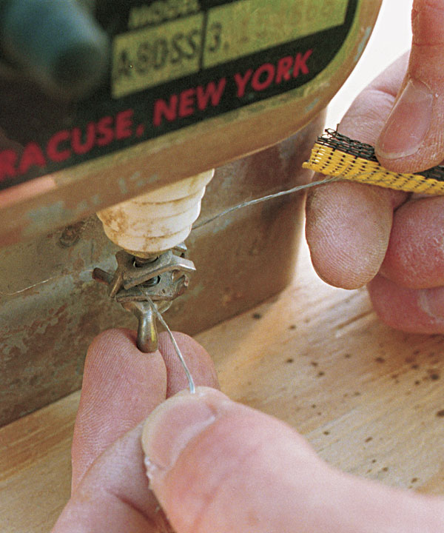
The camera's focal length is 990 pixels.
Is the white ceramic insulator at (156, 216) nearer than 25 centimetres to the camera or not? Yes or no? Yes.
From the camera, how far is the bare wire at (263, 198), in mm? 238 millimetres.
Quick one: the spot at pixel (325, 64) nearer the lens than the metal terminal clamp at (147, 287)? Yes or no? Yes.
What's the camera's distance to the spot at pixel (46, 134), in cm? Close to 14.4 centimetres.
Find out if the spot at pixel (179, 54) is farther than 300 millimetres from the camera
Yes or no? No.
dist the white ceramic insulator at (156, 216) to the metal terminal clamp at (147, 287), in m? Around 0.034 metres, point to point.
